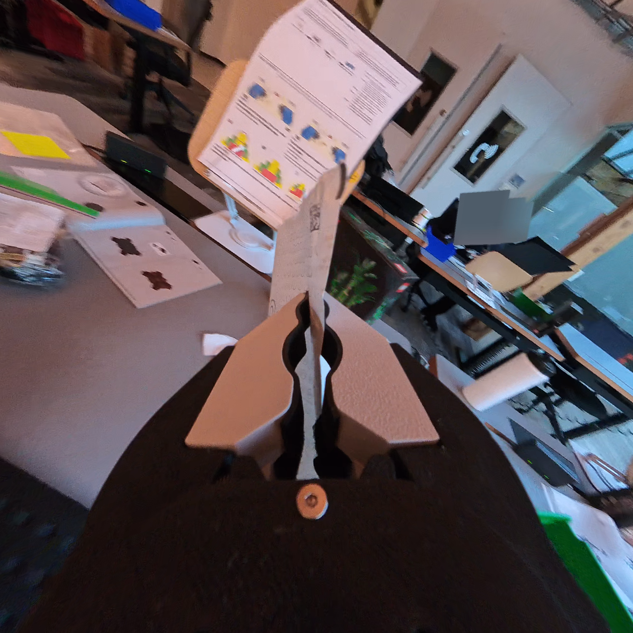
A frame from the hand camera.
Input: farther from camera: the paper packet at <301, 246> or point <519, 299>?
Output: Point <519, 299>.
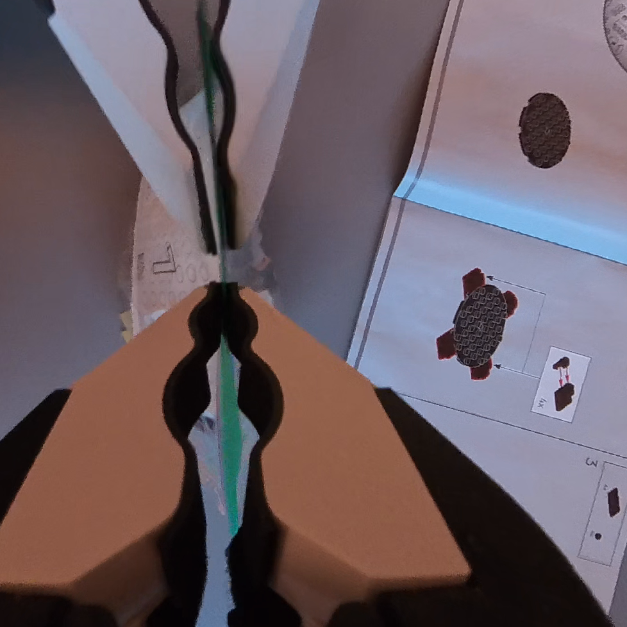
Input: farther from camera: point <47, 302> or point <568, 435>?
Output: Point <568, 435>.
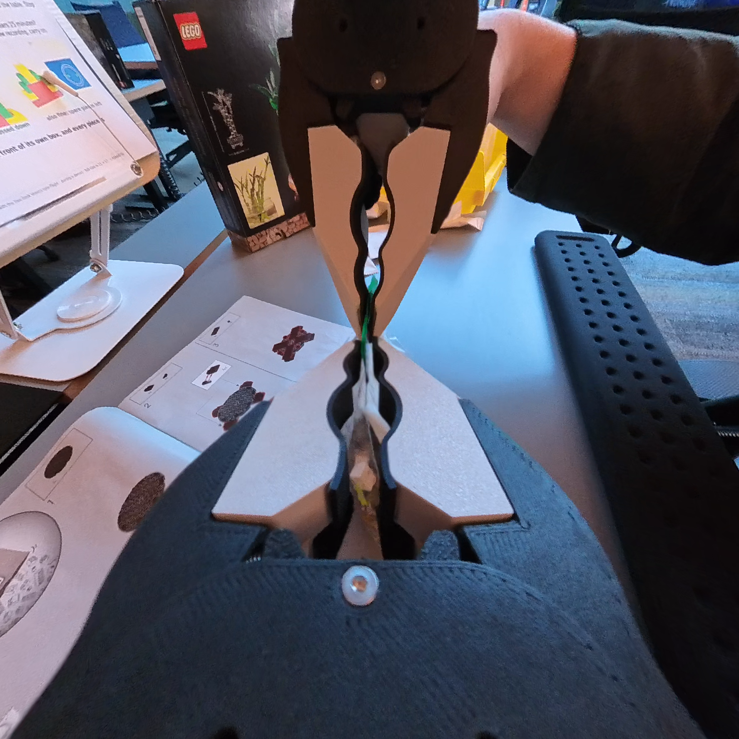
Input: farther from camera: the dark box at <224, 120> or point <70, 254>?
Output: Point <70, 254>.
